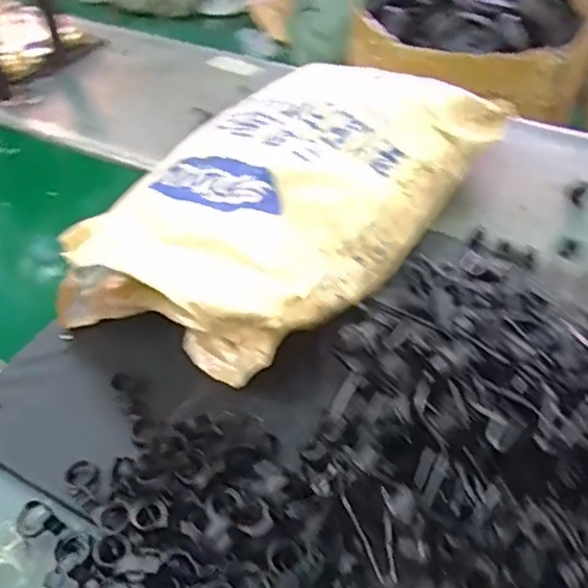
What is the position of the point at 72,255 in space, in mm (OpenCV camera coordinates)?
(-349, -60, 994)

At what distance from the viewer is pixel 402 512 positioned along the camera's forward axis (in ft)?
1.976

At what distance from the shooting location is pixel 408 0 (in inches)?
68.33

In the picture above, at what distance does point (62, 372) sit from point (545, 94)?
129.6cm

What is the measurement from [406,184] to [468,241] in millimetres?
181

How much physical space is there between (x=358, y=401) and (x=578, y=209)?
66.4 centimetres

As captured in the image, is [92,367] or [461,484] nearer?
[461,484]

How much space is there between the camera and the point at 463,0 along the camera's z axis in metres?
1.688

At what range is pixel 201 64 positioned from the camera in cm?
153.8

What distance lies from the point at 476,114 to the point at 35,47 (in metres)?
1.124

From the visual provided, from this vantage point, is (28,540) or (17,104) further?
(17,104)

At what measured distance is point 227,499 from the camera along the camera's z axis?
768mm

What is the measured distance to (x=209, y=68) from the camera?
1.549 m

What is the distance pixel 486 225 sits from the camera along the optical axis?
113.8cm

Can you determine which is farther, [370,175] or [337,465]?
[370,175]

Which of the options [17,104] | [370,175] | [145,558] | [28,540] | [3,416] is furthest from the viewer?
[17,104]

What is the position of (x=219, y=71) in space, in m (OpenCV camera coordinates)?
(-0.185, -0.552, 1.562)

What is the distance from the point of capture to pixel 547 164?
50.59 inches

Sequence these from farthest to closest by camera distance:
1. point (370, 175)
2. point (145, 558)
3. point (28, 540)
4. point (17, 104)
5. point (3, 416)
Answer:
point (17, 104)
point (370, 175)
point (3, 416)
point (28, 540)
point (145, 558)

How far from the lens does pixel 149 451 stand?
80.8 cm

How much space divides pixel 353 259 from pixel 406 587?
0.429 meters

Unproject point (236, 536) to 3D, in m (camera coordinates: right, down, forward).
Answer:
(-0.063, 0.264, 0.688)

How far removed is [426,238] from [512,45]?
747 millimetres
